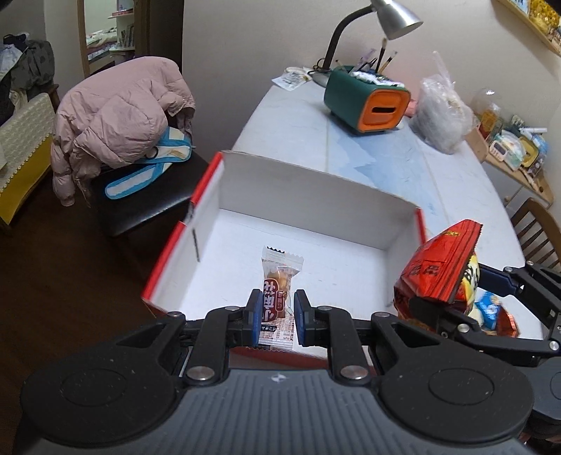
Q1. Which is more close to camera, the spot at pixel (x=283, y=158) or the spot at pixel (x=183, y=82)? Tell me briefly.
A1. The spot at pixel (x=283, y=158), I think.

Q2. depth check: the spot at pixel (x=256, y=176) vs the spot at pixel (x=459, y=125), which is farther
Tell me briefly.
A2. It's the spot at pixel (x=459, y=125).

Q3. Along the viewing direction, how far away is the spot at pixel (x=136, y=69)? [centimetres] No need to be exact. Tell me briefly.
A3. About 68 cm from the camera.

Q4. Where along the depth axis is the spot at pixel (x=485, y=193), counting from the camera? [centimetres] No need to be exact. Tell me briefly.
A4. The spot at pixel (x=485, y=193) sits about 60 cm away.

